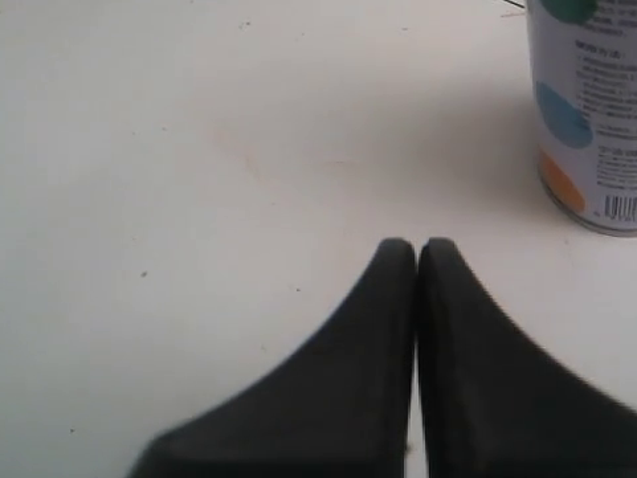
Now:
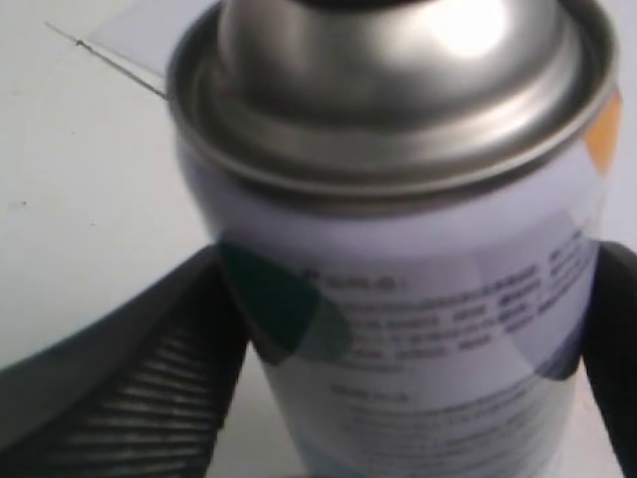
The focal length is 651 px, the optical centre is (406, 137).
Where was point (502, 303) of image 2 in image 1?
moved
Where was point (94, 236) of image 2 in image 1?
[306, 41]
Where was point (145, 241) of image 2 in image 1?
[346, 42]
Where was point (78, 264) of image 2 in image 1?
[297, 62]
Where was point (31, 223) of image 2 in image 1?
[256, 36]
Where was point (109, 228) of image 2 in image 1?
[317, 35]
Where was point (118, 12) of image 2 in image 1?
out of view
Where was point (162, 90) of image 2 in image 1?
out of view
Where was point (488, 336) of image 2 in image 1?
moved
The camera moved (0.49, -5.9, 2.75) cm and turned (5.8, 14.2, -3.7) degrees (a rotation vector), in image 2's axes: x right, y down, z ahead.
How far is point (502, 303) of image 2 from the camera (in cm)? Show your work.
In image 1: it moved, so can't triangulate
Depth: about 8.0 cm
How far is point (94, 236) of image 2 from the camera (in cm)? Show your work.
In image 1: (306, 41)
Lens distortion: small
With the camera's turn undone = (306, 41) rotated by (-5.8, -14.2, 3.7) degrees = (138, 91)
Parallax in y = 91 - 236 = -145 px
Pixels from centre = 91 - 137 = -46 px
Depth = (focal length * move down - pixels from centre * move ahead) / parallax = (651 * (-5.9) - (-46) * 2.75) / (-145) = (-3840.9 - (-126.5)) / (-145) = -3714.4 / (-145) = 25.6 cm
